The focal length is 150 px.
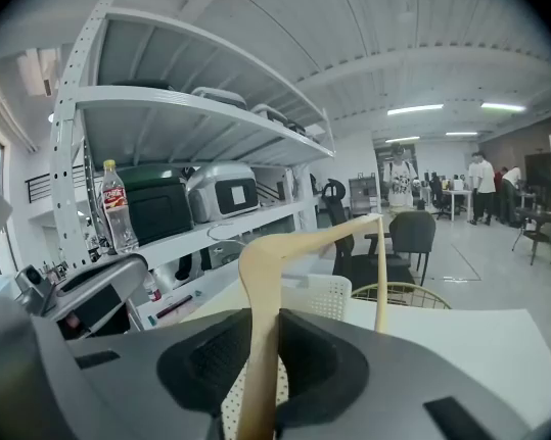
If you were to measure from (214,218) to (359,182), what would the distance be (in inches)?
191.85

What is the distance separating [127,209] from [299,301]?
475mm

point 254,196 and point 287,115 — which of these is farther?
point 287,115

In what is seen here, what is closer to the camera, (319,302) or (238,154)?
(319,302)

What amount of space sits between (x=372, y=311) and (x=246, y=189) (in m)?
0.677

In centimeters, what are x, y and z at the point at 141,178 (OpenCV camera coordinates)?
(-38.5, -13.1, 35.8)

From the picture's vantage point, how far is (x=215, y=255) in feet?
8.742

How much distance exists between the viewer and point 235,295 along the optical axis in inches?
12.30

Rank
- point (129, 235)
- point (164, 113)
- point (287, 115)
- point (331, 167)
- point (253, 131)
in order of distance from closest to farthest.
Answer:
point (129, 235) < point (164, 113) < point (253, 131) < point (287, 115) < point (331, 167)

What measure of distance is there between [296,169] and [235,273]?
149.6 cm

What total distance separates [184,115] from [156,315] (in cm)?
84.3

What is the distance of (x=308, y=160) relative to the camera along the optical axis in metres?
1.650

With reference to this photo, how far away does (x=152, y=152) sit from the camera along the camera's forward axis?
60.9cm

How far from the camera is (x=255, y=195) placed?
0.769m

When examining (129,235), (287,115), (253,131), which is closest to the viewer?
(129,235)

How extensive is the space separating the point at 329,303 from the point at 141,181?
0.581 metres

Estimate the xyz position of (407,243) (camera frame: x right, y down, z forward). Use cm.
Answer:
(120.6, 18.9, 116.9)

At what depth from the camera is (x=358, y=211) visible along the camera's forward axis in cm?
457.0

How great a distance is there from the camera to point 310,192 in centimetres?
206.0

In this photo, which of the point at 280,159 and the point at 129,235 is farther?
the point at 280,159

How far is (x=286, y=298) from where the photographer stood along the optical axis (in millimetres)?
332

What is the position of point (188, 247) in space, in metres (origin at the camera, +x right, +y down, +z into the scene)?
(-0.221, 0.068, 0.356)

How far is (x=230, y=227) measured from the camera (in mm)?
465
